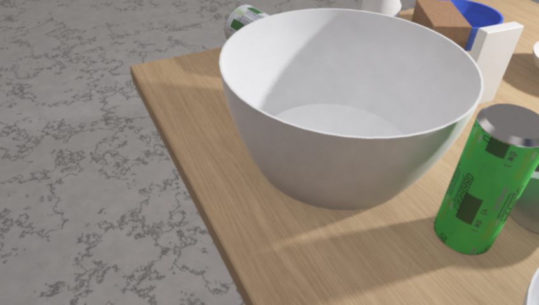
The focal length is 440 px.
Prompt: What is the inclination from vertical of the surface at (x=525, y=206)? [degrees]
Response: 0

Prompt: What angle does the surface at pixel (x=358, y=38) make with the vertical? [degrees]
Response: 11

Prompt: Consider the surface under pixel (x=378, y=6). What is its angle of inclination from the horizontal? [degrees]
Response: 61

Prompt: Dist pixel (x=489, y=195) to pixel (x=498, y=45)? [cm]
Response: 26.6

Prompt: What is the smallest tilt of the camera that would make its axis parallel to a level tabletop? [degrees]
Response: 40

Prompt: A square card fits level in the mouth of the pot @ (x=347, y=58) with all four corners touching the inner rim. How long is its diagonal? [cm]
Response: 24.6

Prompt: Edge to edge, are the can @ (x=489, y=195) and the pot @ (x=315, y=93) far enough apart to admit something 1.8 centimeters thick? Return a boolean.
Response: false

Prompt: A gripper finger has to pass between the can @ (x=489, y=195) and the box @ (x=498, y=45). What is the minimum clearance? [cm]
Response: 19.5

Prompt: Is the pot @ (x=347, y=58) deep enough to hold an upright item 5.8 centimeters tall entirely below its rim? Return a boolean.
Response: true

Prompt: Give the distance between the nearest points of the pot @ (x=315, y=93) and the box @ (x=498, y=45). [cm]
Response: 7.5

